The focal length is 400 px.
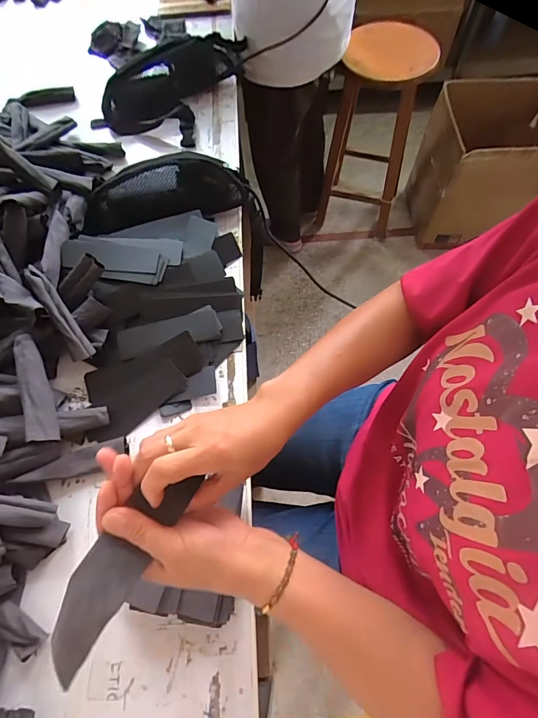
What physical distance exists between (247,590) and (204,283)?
1.445ft

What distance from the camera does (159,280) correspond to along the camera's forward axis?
0.608 m

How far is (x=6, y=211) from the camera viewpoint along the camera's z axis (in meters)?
0.584

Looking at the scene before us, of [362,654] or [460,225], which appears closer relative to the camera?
[362,654]

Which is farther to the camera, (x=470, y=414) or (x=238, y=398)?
(x=238, y=398)

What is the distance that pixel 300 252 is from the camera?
5.304ft

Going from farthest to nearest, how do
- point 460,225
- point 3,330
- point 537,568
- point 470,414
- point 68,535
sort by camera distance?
point 460,225 > point 3,330 > point 68,535 > point 470,414 > point 537,568

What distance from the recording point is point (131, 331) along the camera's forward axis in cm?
59.9

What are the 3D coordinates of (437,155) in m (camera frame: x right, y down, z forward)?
(0.598, -0.723, 1.405)

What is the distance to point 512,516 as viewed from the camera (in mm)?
247

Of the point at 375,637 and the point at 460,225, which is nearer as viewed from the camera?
the point at 375,637

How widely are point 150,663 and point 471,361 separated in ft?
1.563

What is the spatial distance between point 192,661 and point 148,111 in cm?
95.8

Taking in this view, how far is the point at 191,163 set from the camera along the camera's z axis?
25.58 inches

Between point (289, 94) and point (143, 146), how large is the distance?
47.9 cm

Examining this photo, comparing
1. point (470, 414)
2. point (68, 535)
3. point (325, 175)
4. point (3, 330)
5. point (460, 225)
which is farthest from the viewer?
point (325, 175)

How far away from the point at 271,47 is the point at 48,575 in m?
1.079

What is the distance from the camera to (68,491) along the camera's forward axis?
1.749ft

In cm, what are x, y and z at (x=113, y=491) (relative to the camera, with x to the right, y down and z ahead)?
(-12.2, 10.4, 31.0)

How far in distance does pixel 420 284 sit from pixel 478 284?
0.237 ft

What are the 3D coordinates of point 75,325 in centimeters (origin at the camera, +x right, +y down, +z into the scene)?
(-28.0, -4.9, 57.2)

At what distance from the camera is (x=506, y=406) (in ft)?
0.891

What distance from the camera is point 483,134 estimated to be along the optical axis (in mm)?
1395
